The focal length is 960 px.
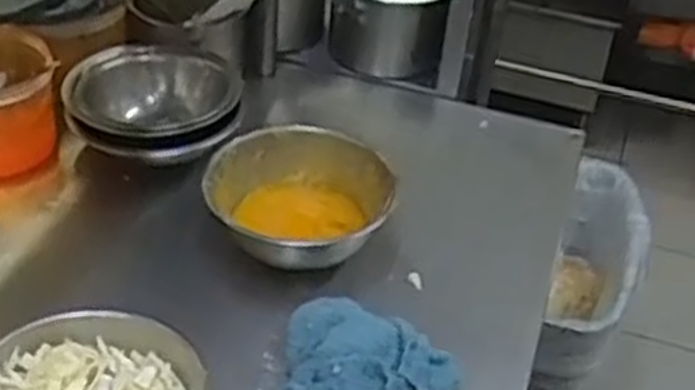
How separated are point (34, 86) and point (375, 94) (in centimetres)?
39.2

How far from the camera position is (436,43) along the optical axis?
1.16m

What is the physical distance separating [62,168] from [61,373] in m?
0.36

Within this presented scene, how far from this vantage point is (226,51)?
41.62 inches

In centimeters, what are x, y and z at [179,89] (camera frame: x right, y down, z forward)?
(-18.1, -11.4, 103.2)

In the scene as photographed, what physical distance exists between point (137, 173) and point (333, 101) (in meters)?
0.26

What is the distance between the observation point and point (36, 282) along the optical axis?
0.90 metres

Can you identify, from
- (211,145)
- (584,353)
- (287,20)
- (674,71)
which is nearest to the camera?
(211,145)

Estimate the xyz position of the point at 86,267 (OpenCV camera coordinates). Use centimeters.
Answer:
(-26.7, 7.4, 97.4)

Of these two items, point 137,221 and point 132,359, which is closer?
point 132,359

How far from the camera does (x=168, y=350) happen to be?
70.5 centimetres

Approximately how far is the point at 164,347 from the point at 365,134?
50.8cm

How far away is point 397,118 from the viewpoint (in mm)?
1133

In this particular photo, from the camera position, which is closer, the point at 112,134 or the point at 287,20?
the point at 112,134

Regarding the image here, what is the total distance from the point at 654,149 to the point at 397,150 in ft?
4.64

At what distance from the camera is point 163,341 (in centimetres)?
70.6

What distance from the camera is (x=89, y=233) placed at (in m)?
0.98

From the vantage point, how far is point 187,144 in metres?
0.94

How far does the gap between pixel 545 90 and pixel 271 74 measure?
4.728ft

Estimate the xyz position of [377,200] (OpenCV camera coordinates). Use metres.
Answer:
(0.028, 0.005, 0.897)

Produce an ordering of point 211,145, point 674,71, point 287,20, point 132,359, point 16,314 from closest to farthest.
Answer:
1. point 132,359
2. point 16,314
3. point 211,145
4. point 287,20
5. point 674,71

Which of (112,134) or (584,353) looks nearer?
(112,134)

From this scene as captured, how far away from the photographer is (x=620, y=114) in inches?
93.71
